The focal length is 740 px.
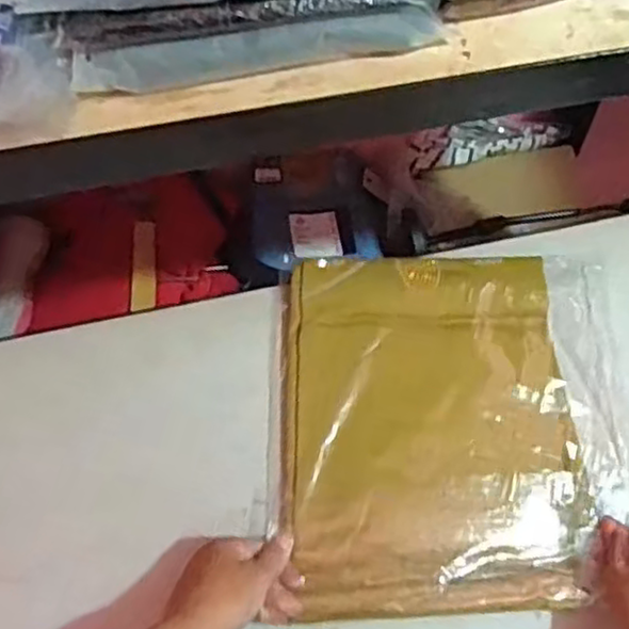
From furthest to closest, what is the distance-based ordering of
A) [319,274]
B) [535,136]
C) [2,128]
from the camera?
1. [535,136]
2. [319,274]
3. [2,128]

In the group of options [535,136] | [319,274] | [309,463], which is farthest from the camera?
[535,136]

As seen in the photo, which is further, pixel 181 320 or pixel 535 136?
pixel 535 136

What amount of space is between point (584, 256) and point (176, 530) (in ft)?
1.375

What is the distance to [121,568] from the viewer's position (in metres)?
0.583

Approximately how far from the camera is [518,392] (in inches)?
23.11

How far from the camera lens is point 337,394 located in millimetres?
601

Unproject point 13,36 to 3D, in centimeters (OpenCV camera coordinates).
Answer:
(-19.6, -18.2, 50.8)

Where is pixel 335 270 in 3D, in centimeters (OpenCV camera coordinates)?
(2.0, -3.8, 64.6)

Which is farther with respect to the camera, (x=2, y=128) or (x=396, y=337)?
(x=396, y=337)

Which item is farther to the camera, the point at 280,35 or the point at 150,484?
the point at 150,484

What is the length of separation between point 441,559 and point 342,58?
0.377 metres

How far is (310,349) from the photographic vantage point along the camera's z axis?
0.621m

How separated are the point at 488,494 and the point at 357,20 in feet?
1.198

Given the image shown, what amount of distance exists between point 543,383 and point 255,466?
0.243 m

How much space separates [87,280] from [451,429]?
27.80 inches

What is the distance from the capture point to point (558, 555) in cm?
54.4

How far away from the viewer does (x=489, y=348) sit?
1.969ft

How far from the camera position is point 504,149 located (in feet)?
3.855

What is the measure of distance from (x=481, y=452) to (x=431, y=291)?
0.465ft

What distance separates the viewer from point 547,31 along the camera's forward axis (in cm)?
56.1

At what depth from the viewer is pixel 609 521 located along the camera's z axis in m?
0.556

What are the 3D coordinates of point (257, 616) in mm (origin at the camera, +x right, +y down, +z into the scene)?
(-39, 215, 530)
